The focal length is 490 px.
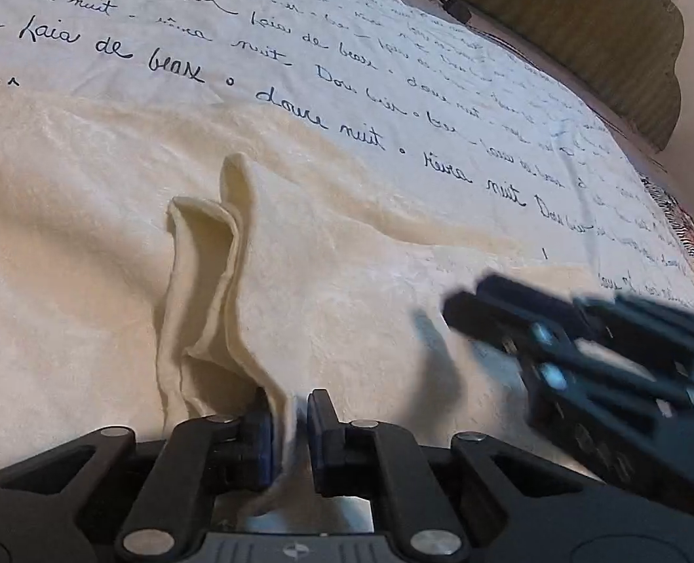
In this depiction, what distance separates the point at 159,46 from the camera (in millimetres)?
266

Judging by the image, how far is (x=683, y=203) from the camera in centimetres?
118.5

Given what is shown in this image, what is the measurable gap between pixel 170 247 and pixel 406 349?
0.312ft

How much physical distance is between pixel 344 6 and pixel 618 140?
3.766ft

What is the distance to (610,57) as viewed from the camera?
1571 millimetres

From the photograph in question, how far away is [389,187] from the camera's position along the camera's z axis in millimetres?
266

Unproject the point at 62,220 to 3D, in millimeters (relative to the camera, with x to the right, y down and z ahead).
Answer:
(-91, -20, 138)

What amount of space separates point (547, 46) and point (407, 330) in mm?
1752

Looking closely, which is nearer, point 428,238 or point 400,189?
point 428,238

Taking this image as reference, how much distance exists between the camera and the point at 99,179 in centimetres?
15.2

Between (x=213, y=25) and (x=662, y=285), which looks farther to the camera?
(x=662, y=285)

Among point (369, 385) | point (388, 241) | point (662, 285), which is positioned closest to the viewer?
point (369, 385)

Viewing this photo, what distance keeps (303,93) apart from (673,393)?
0.278 meters

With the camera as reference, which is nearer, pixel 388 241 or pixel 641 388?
pixel 641 388

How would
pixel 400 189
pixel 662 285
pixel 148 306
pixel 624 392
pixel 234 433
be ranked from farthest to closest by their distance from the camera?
pixel 662 285
pixel 400 189
pixel 148 306
pixel 624 392
pixel 234 433

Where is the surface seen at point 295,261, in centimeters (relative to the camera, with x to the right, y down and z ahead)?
(-1.7, -0.7, 16.2)

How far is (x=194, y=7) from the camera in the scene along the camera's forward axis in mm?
324

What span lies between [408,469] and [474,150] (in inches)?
13.93

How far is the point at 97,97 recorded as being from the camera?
211mm

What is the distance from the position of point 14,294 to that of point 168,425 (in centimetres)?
6.3

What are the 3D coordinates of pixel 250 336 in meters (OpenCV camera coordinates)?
(-0.026, 0.015, 0.131)

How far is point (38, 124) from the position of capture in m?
0.144

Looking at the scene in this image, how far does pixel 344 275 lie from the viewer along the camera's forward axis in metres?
0.193
